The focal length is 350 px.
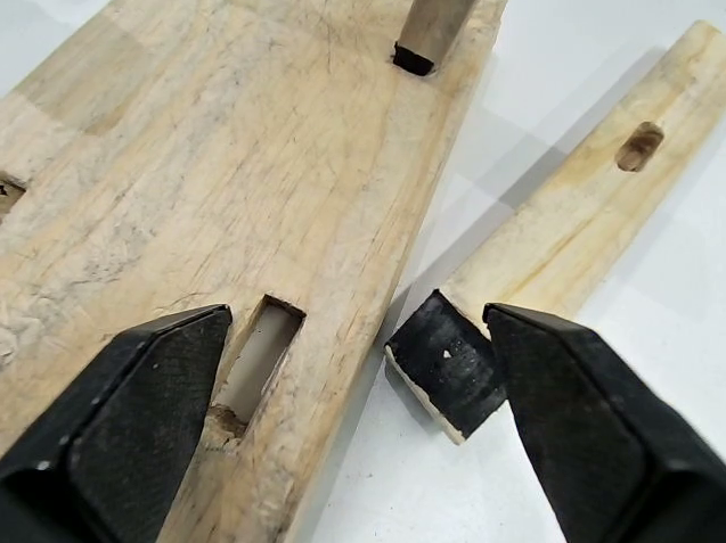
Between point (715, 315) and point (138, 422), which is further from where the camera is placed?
point (715, 315)

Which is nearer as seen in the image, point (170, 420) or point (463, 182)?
point (170, 420)

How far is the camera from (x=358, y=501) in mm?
102

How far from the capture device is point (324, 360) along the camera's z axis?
3.73 inches

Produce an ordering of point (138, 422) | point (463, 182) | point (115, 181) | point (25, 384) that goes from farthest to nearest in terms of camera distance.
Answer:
point (463, 182) > point (115, 181) > point (25, 384) > point (138, 422)

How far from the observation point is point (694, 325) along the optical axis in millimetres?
133

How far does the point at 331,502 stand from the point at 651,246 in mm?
159

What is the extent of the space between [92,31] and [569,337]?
19.1 cm

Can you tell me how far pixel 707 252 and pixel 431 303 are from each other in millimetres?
131

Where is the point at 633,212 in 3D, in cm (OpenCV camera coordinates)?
(9.1, -2.0, 11.8)

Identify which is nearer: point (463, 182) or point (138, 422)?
point (138, 422)

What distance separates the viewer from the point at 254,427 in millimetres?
85

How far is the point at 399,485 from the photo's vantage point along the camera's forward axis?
0.345 feet

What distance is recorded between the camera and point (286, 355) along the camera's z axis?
0.312 feet

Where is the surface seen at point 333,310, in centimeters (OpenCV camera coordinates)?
(-0.9, 1.2, 10.2)

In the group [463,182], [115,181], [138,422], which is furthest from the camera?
[463,182]

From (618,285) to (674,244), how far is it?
0.03 metres

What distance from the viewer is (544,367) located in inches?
2.76

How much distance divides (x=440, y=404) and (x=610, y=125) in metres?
0.12

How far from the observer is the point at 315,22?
14.7 centimetres

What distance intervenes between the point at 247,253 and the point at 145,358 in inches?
2.00

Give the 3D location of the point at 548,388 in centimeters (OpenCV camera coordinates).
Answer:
(3.7, 2.3, 6.8)

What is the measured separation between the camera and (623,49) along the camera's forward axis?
0.19 m
